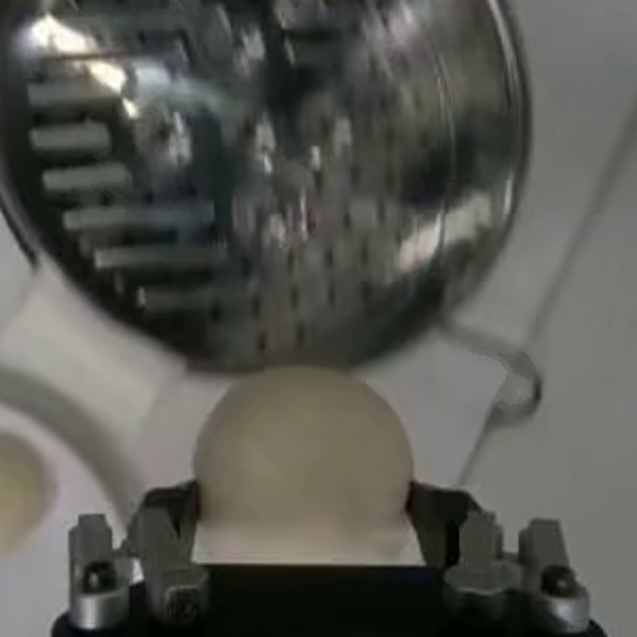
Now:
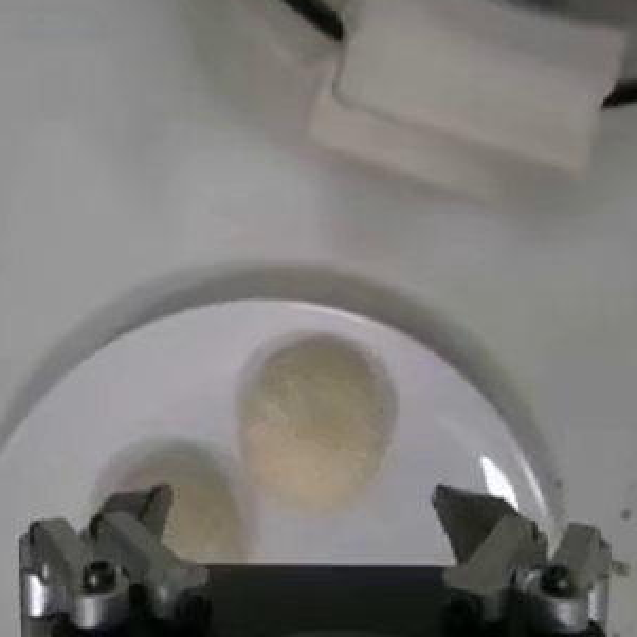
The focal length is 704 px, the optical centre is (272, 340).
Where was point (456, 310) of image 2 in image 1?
[124, 445]
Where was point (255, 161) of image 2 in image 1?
[13, 289]
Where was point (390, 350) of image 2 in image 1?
[59, 461]
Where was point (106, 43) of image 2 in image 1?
out of view
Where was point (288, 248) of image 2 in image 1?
[15, 361]
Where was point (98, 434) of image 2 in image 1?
out of view
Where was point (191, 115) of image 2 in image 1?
out of view
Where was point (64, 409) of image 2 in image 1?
out of view
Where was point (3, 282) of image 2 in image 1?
out of view
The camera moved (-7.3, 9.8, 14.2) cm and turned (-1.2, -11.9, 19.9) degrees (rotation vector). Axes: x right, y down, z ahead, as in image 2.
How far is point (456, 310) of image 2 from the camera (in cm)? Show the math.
Same point in image 1: (124, 445)
Lens distortion: small
Without the rotation = (124, 445) rotated by (1.2, 11.9, -19.9) degrees = (311, 447)
Shift in x = 311 − 456 = -145 px
Pixels from centre = 311 − 272 = 39 px
Depth = (focal length × move right − pixels from centre × move ahead) ÷ shift = (704 × (-7.3) − 39 × 14.2) ÷ (-145) = (-5139.2 − 553.8) ÷ (-145) = -5693 ÷ (-145) = 39.3 cm
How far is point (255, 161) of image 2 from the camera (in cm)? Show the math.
Same point in image 1: (13, 289)
Lens distortion: small
Without the rotation = (13, 289) rotated by (1.2, 11.9, -19.9) degrees = (162, 340)
Shift in y = 340 − 161 = 179 px
Pixels from centre = 340 − 340 = 0 px
Depth = (focal length × move down − pixels from centre × move ahead) ÷ shift = (704 × 9.8 − 0 × 14.2) ÷ 179 = (6899.2 − 0) ÷ 179 = 6899.2 ÷ 179 = 38.5 cm
